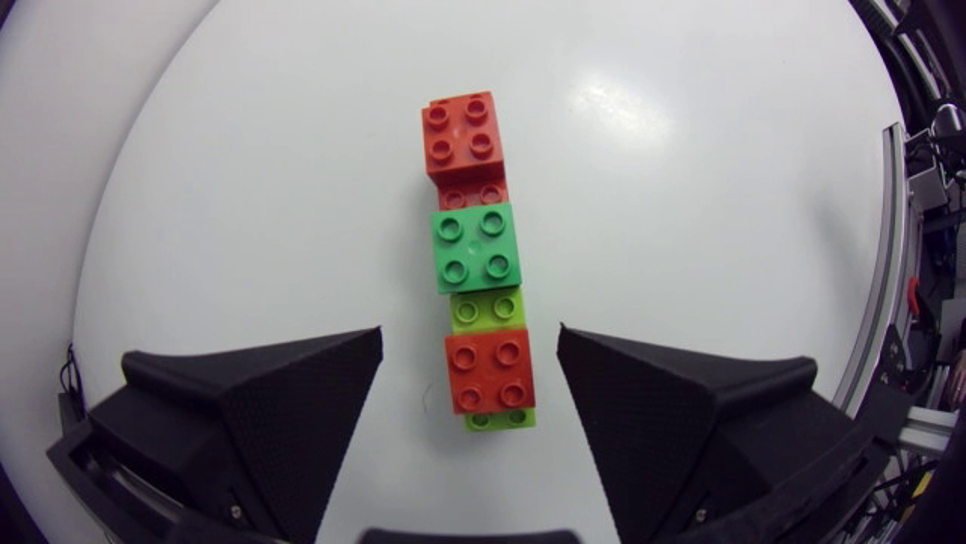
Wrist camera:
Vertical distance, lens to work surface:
20.2 cm.
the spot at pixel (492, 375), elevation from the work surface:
7.0 cm.
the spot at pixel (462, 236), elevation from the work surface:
7.7 cm.
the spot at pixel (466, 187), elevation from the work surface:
6.1 cm.
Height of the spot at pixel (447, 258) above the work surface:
7.7 cm.
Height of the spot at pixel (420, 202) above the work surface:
0.0 cm.
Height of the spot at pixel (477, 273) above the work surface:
7.6 cm.
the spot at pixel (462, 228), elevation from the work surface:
8.0 cm.
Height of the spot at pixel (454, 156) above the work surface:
7.6 cm.
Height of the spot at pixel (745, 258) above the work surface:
0.0 cm.
